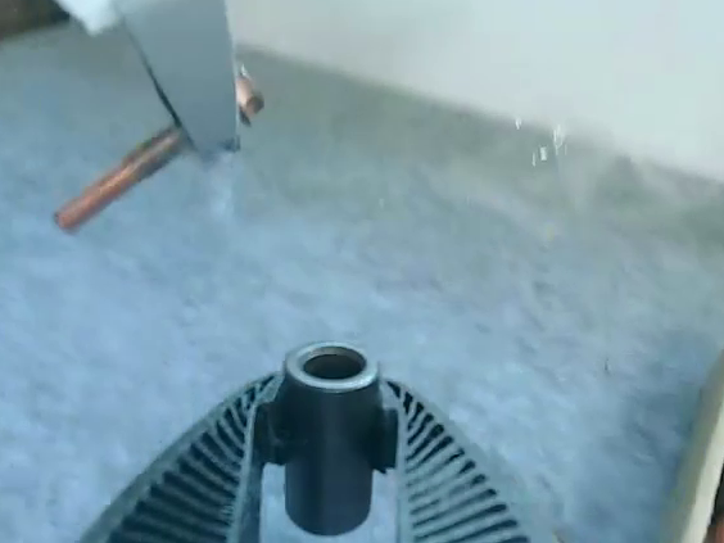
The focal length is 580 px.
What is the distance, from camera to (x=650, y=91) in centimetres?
41.8

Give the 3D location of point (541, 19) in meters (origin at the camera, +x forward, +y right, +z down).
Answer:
(0.436, 0.133, -0.188)

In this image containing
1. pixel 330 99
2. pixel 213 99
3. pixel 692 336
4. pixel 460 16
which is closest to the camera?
pixel 213 99

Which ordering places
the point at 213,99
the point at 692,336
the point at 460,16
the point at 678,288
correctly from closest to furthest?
the point at 213,99, the point at 692,336, the point at 678,288, the point at 460,16

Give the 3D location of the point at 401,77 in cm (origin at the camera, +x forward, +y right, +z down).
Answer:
(53.4, 3.6, -17.8)

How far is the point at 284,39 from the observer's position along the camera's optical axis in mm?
593

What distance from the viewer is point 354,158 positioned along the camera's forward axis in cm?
44.0

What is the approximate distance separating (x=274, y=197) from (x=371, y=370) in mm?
302

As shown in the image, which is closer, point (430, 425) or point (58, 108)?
point (430, 425)

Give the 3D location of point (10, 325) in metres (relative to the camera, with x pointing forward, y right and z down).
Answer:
(0.307, -0.185, 0.029)

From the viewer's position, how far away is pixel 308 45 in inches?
22.77

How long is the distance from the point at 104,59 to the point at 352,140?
309mm

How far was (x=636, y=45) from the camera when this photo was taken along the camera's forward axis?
40.8cm

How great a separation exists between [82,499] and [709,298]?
32.8 centimetres

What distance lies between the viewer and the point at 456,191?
405 mm

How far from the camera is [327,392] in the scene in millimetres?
108

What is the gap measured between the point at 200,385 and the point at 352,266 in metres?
0.11

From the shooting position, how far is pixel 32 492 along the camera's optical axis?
0.23 metres

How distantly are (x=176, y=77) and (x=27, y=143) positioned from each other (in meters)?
0.39

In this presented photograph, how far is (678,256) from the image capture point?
35.2 centimetres

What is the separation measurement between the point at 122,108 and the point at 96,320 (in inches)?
10.59

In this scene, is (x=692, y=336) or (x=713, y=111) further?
(x=713, y=111)

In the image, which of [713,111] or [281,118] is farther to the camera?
[281,118]
